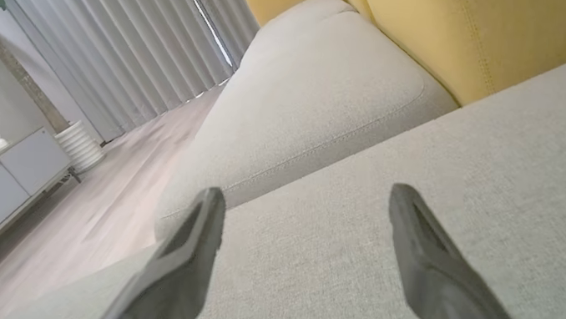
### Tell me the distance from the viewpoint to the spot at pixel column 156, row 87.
About 3.95 m.

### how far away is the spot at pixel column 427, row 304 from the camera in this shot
About 0.08 m.

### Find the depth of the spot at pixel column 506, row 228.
About 0.25 m.

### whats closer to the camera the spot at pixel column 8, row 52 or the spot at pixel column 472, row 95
The spot at pixel column 472, row 95.

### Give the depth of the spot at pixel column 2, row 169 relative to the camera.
About 2.59 m.

